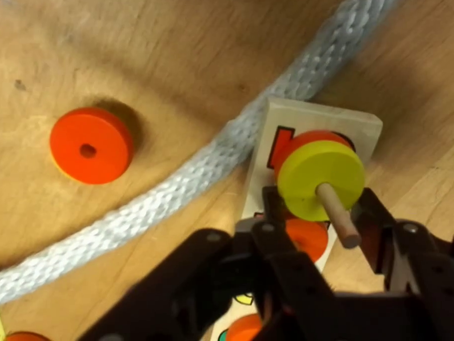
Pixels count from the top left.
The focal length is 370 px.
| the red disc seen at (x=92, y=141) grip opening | 3.6 centimetres |
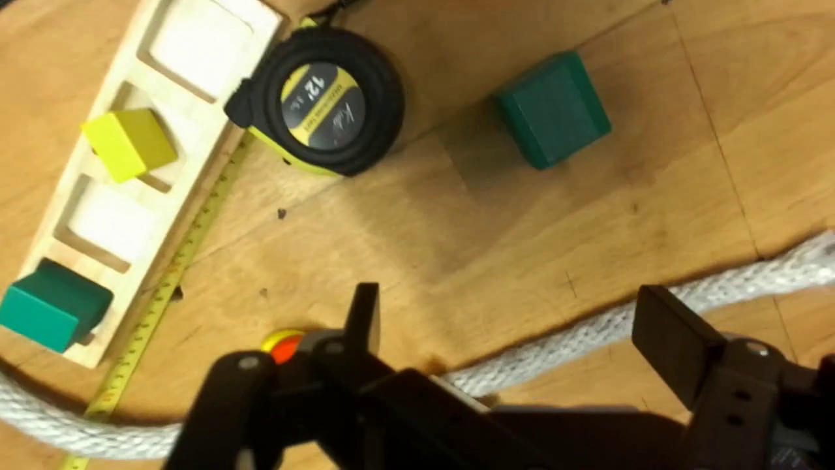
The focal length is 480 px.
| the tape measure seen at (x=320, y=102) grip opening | 6.5 centimetres |
